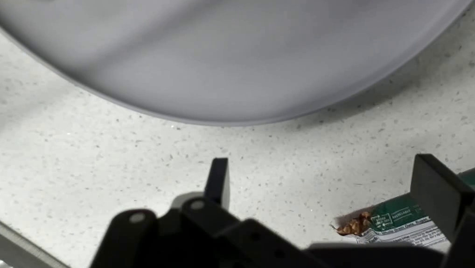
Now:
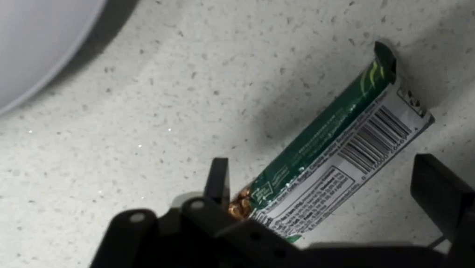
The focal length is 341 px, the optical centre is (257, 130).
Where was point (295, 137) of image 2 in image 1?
hidden
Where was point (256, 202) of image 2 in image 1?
[375, 225]
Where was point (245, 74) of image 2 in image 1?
[413, 140]
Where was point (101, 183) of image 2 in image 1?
[273, 176]
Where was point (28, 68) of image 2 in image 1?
[297, 100]
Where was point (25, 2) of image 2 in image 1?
[316, 59]
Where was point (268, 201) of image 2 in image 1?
[386, 228]
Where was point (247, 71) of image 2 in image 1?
[415, 139]
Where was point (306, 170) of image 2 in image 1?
[425, 217]
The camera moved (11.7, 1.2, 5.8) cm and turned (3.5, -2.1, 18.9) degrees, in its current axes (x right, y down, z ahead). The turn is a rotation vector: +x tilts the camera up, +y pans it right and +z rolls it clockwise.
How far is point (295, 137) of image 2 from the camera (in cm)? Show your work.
In image 1: hidden, so can't triangulate
Depth by eye ~ 18.8 cm
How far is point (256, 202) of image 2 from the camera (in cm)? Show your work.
In image 1: (375, 225)
Lens distortion: small
Corrected for the turn = (375, 225) rotated by (-3.5, 2.1, -18.9) degrees = (420, 202)
Shift in x = 420 - 256 = 164 px
Pixels from centre = 420 - 257 = 163 px
Depth = (focal length * move right - pixels from centre * move ahead) / shift = (341 * 11.7 - 163 * 5.8) / 164 = (3989.7 - 945.4) / 164 = 3044.3 / 164 = 18.6 cm
